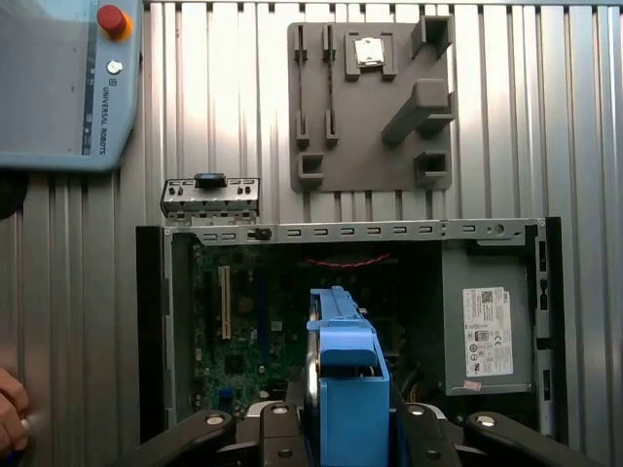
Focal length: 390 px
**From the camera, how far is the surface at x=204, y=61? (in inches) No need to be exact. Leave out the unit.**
19

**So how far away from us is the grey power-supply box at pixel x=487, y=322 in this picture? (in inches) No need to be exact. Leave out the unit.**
13

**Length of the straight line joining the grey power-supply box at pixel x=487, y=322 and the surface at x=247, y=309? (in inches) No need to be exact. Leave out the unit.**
10

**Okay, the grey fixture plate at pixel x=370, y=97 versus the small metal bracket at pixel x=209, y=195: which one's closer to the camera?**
small metal bracket

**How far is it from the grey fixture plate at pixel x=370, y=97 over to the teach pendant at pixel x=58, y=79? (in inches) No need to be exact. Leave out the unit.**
15

